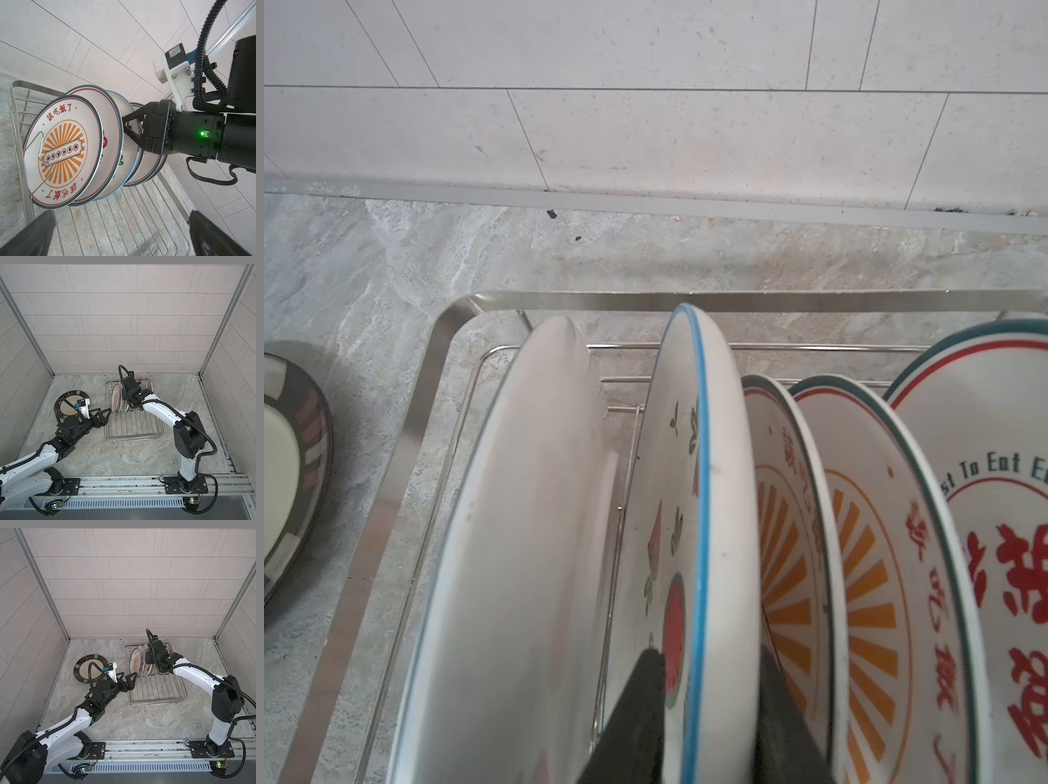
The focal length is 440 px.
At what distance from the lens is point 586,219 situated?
0.405 meters

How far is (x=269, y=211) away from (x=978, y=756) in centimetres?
64.1

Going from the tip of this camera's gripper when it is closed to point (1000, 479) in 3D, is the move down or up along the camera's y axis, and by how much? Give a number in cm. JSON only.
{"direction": "up", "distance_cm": 2.8}

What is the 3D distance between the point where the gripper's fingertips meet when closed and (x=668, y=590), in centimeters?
8.3

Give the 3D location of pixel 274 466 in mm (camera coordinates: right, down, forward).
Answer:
(-267, 50, 336)

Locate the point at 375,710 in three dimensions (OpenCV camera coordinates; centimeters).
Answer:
(-15.9, 17.2, 25.6)

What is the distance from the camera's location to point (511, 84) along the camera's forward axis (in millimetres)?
380

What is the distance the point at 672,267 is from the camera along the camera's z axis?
0.367 metres

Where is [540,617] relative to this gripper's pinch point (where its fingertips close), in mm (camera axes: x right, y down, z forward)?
(-34, -7, 13)

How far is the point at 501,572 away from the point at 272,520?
321mm

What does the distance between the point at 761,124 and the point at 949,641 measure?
361mm

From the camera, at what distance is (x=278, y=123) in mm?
470

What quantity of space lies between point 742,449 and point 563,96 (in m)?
0.383

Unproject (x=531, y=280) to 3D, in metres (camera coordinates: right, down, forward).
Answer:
(-0.102, -0.085, 0.387)

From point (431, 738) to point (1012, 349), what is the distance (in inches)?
6.75

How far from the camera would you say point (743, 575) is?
70 mm

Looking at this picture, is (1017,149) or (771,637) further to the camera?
(1017,149)

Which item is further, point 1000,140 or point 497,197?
point 497,197

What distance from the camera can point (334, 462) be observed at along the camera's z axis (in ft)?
1.129

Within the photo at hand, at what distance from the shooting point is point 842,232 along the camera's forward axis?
0.352 meters

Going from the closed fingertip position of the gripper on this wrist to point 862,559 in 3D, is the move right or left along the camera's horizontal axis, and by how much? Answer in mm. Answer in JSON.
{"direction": "right", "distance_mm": 61}

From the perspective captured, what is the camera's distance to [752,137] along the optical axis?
14.27 inches

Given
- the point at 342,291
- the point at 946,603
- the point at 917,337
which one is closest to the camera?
the point at 946,603

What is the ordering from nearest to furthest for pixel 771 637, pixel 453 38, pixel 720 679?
pixel 720 679 → pixel 771 637 → pixel 453 38

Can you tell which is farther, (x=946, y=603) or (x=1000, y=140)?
(x=1000, y=140)

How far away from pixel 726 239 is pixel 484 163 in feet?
0.819

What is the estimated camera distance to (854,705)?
12.9cm
